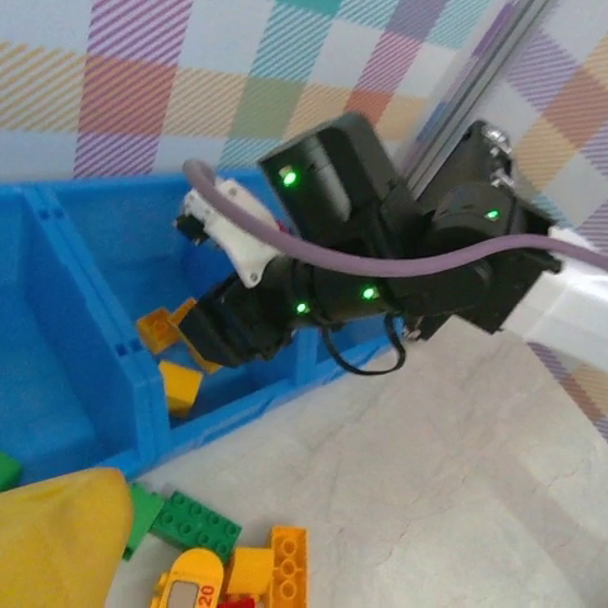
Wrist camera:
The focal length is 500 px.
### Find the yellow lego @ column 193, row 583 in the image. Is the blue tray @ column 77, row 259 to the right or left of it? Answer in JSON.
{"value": "left"}

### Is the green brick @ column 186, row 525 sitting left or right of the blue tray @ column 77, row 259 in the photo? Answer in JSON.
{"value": "right"}

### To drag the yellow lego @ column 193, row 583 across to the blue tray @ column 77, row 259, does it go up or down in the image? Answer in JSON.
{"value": "up"}

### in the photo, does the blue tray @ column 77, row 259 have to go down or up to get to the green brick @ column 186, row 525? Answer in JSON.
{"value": "down"}

